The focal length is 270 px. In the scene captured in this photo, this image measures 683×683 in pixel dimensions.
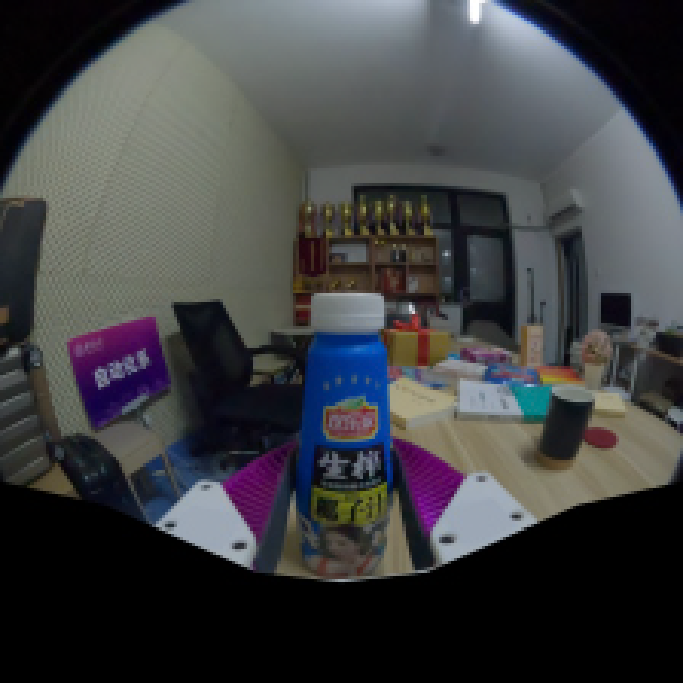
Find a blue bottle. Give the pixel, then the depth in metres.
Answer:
(349, 428), 0.106 metres

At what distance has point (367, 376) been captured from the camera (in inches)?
4.25

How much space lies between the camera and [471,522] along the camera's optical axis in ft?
0.208

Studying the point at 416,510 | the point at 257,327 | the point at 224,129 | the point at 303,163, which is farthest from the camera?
the point at 303,163

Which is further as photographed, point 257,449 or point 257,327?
point 257,327

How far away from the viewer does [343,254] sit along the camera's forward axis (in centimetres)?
333.0

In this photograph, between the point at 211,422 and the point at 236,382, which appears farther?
the point at 236,382

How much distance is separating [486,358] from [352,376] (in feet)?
2.898

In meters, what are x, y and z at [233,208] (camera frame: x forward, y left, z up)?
(1.851, 0.897, 1.070)

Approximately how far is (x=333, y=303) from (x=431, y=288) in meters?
3.445

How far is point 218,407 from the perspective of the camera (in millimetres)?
1214

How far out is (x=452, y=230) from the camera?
3269 mm

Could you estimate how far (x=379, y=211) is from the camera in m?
3.117

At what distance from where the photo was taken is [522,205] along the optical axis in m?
2.949

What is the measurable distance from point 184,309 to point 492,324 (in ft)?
10.504

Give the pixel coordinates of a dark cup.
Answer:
[568,422]

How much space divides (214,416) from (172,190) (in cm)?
134.7

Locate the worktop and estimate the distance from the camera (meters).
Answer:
(489, 449), 0.336 meters

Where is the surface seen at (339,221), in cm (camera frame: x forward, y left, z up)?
(327.9, 4.3, 157.0)

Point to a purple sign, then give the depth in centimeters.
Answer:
[120, 373], 89.2 centimeters

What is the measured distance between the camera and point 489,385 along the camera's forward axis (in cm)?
58.7
